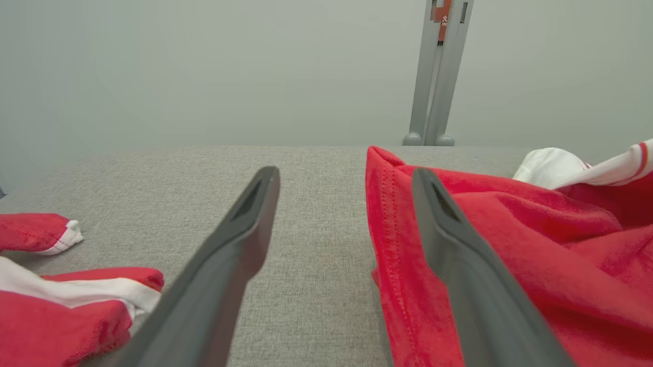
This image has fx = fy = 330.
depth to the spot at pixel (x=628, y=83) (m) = 0.611
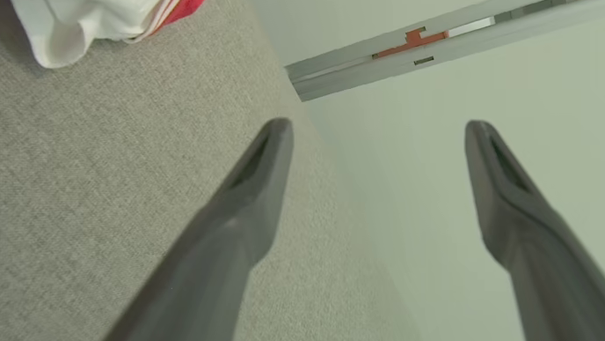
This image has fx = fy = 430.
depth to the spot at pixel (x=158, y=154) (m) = 0.243
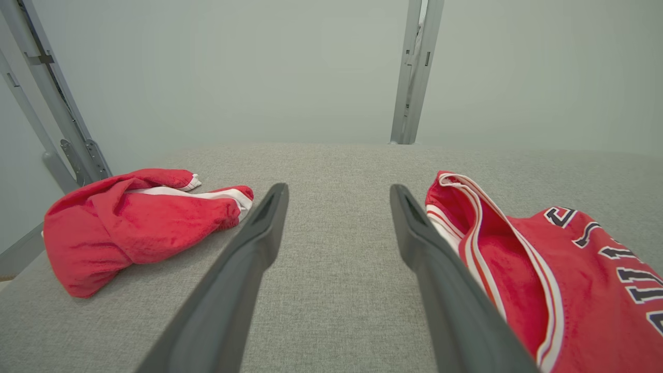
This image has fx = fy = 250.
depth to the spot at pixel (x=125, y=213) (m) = 0.228
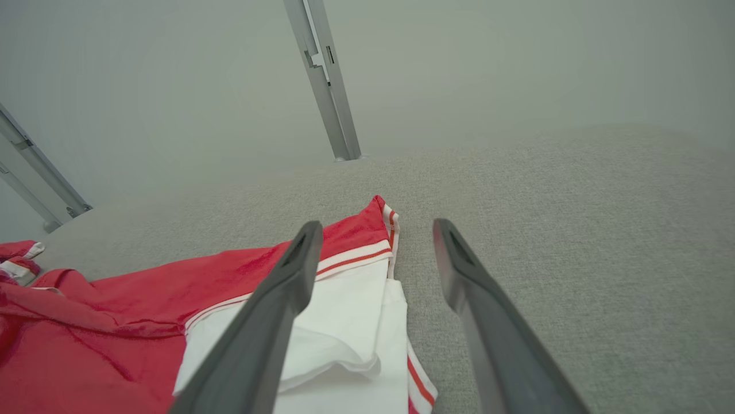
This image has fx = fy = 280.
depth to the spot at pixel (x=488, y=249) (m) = 0.227
